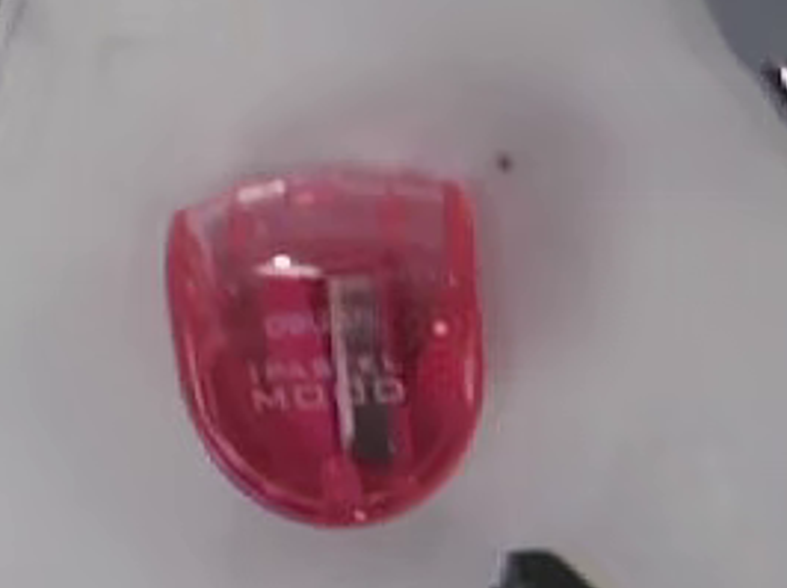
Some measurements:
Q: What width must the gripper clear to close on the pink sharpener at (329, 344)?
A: 3.6 centimetres
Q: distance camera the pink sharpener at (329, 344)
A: 17.0 centimetres
